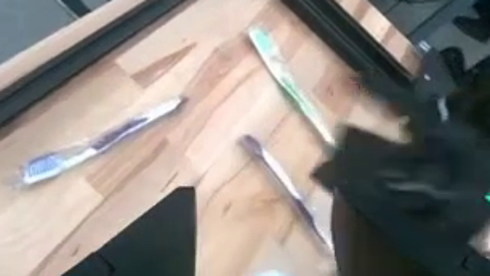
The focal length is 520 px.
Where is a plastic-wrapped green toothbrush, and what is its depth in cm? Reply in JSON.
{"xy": [260, 37], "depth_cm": 64.2}
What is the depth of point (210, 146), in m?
0.51
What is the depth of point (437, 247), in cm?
7.6
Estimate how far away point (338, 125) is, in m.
0.64
